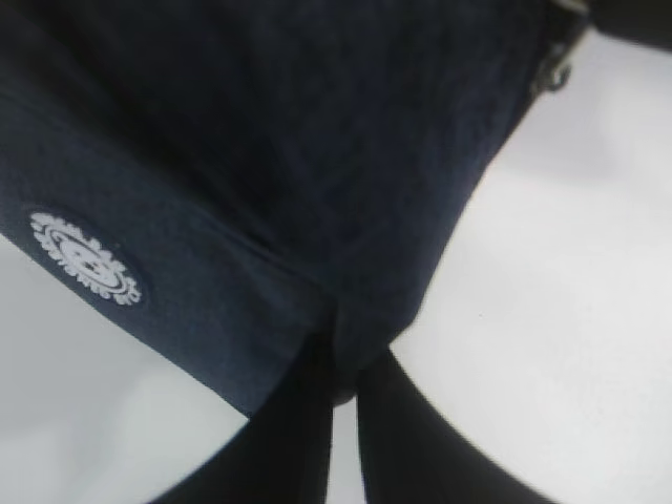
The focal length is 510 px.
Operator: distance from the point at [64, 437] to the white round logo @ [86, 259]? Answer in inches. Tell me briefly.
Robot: About 3.5 inches apart.
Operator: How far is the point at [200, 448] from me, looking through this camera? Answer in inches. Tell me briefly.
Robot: 7.7 inches or so.
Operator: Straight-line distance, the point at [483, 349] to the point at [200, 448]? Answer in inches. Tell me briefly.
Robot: Roughly 4.8 inches.
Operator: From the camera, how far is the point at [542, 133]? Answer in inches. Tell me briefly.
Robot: Depth: 10.2 inches.
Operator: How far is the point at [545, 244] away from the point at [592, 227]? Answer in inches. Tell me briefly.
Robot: I get 1.0 inches.
